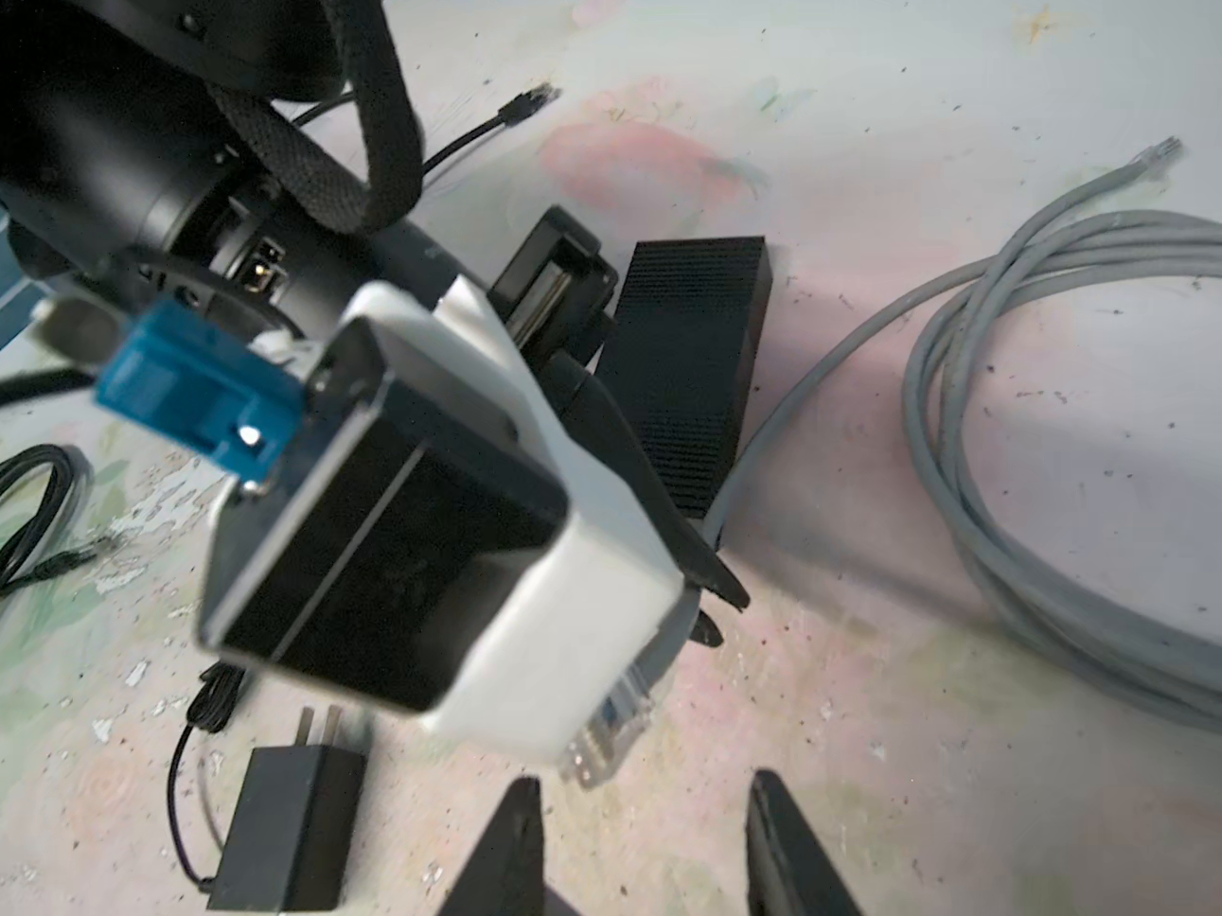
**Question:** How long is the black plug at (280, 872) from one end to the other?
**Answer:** roughly 7.3 cm

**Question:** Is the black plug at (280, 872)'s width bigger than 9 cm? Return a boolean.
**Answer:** false

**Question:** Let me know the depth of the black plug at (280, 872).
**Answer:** roughly 21.5 cm

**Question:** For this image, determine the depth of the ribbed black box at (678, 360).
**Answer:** roughly 27.9 cm

